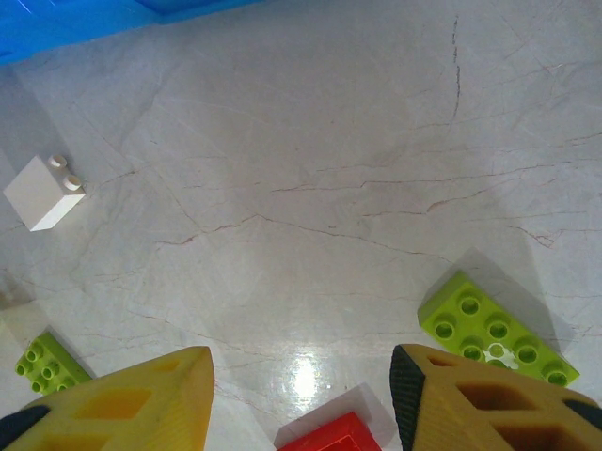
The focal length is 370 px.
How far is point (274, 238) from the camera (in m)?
0.207
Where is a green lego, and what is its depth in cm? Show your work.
Position in the image: (51, 370)
Opposite edges: (31, 388), (68, 354)
Size in the image = sqrt((68 - 31)^2 + (388 - 354)^2) = 50 px
Real size: about 3.5 cm
Distance = focal length * real size / size in the image = 370 * 3.5 / 50 = 25.9 cm
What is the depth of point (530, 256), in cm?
17.7
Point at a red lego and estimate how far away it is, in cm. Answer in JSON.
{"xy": [345, 434], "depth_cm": 18.9}
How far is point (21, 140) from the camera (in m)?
0.241
